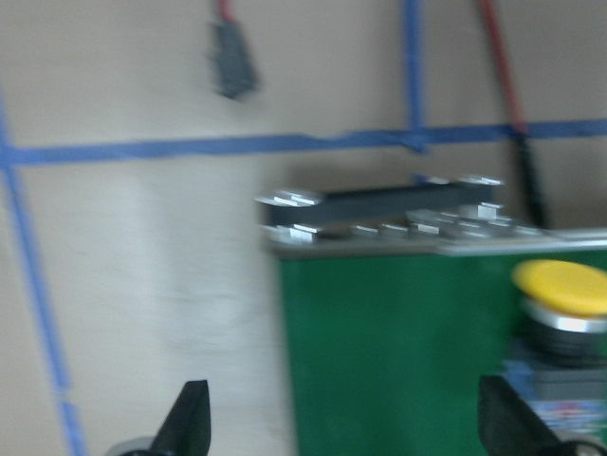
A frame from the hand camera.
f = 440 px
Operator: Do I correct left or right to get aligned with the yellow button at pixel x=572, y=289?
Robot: right
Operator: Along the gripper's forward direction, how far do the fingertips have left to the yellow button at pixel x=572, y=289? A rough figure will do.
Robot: 5 centimeters
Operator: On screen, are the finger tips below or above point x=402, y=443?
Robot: above
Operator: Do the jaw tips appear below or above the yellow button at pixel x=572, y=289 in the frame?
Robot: below
